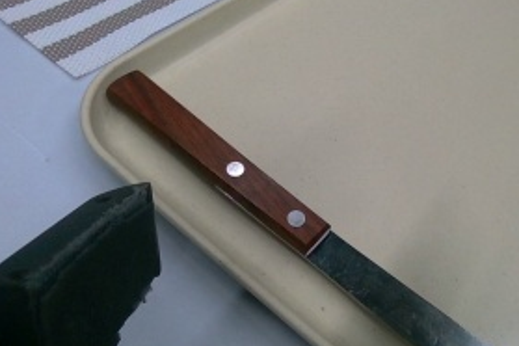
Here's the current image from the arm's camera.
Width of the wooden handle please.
about 1.2 cm

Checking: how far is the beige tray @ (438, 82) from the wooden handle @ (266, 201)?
about 10.8 cm

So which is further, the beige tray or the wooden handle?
the beige tray

